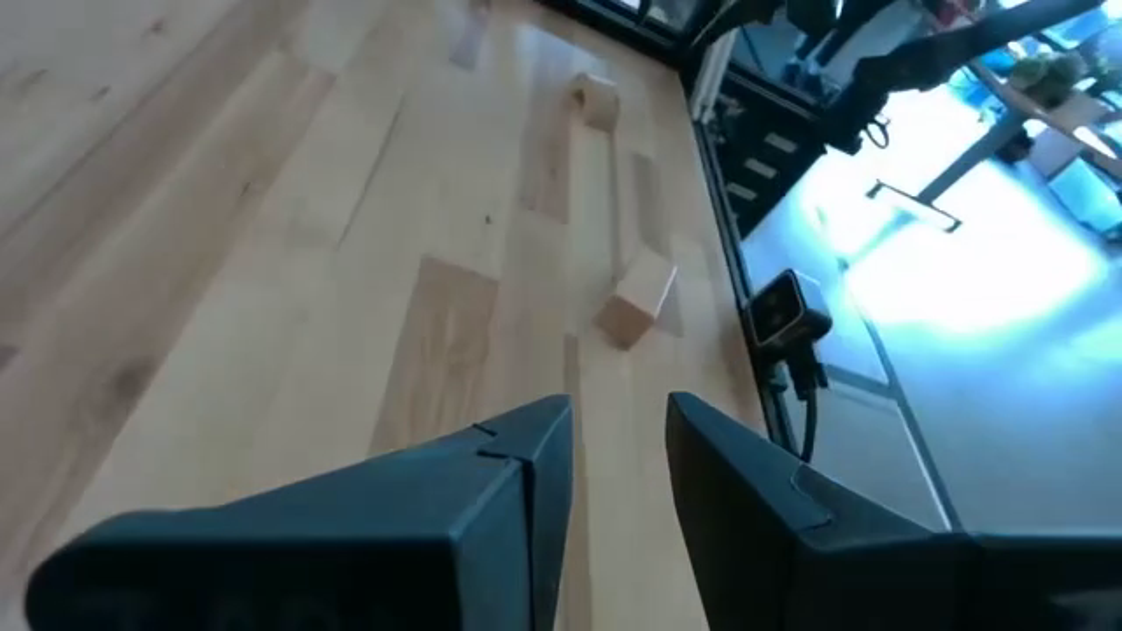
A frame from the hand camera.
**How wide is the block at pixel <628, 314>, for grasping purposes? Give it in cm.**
3.1 cm

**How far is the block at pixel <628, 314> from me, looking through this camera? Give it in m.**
0.343 m

